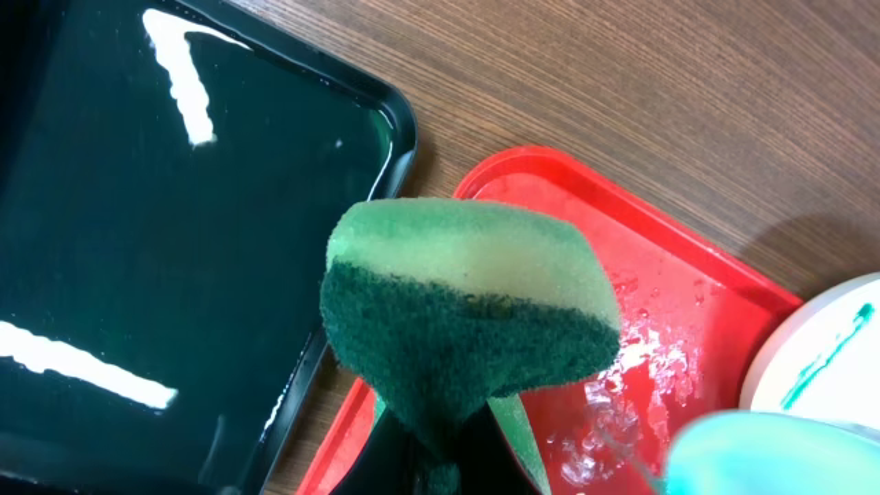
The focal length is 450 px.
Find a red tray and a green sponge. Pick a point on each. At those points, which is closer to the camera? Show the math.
Red tray: pixel (704, 308), depth ≈ 29.5 cm
Green sponge: pixel (469, 304), depth ≈ 7.0 cm
Depths: 7.0 < 29.5
Closer: green sponge
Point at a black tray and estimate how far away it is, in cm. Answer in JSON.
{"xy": [169, 217], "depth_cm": 22.5}
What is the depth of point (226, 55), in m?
0.214
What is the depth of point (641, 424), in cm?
30.4
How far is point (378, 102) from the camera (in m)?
0.227
